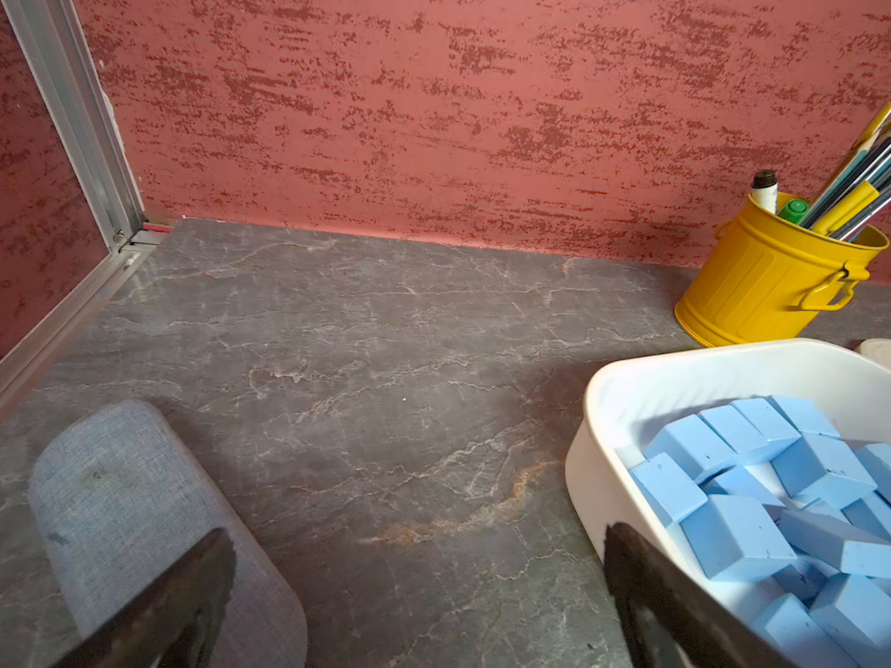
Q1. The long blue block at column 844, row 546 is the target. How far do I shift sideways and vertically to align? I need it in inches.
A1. Right 8.0 inches, down 3.1 inches

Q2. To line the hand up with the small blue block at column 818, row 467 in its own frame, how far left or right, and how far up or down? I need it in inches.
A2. Right 9.7 inches, down 3.4 inches

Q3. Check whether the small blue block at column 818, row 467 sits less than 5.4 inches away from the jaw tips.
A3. No

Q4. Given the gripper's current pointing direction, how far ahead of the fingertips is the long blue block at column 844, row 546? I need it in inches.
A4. 2.1 inches

